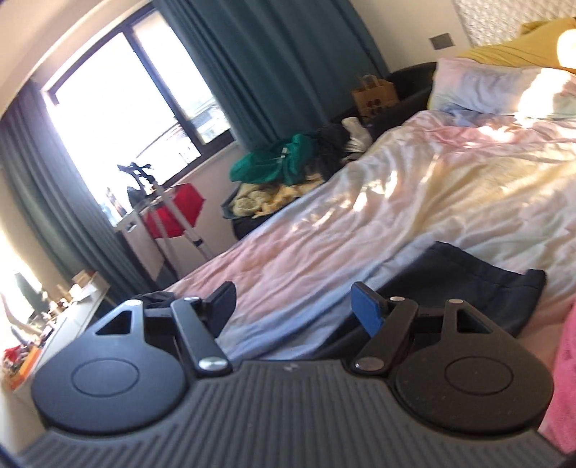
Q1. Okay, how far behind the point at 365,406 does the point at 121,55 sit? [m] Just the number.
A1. 1.4

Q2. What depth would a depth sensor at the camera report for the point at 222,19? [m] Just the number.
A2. 1.4

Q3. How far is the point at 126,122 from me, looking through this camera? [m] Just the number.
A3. 1.7

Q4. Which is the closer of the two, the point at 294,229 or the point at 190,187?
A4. point at 294,229

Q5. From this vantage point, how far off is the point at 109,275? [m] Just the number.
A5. 1.7

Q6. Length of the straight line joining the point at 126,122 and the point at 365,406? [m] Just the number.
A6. 2.2

